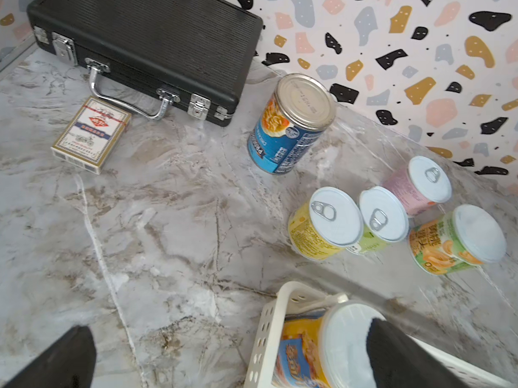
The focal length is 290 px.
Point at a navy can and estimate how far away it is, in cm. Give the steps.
Pixel: (300, 110)
Edge pixels: (263, 111), (316, 139)
Size in the image = √((316 − 263)² + (139 − 111)²) = 60 px
Physical size ≈ 7.6 cm
Distance = focal length × physical size / size in the image = 290 × 7.6 / 60 = 36.7 cm
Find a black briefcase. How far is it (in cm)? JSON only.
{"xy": [121, 20], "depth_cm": 40.0}
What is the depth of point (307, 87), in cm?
37.6
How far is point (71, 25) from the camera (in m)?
0.371
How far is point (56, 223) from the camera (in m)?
0.320
